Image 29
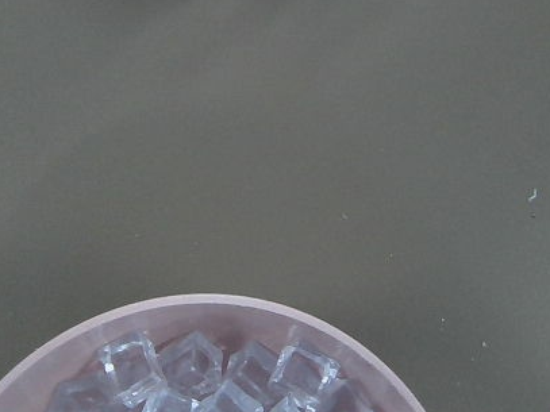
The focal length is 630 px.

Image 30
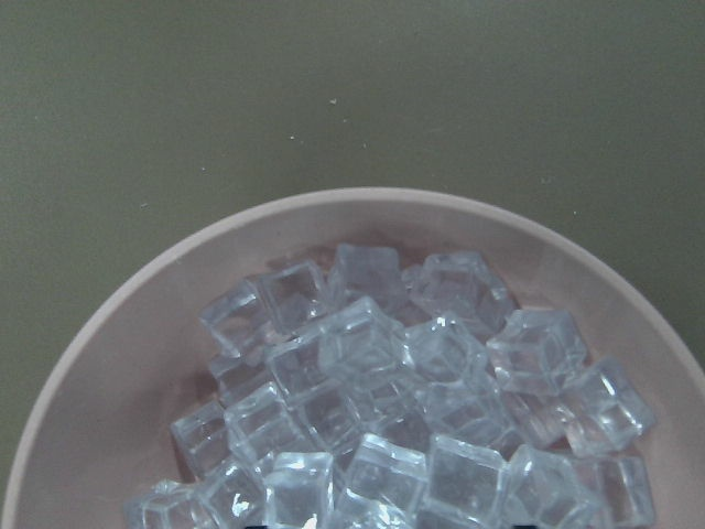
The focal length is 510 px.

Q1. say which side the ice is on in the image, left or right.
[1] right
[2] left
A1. 1

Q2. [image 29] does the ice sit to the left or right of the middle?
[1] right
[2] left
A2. 2

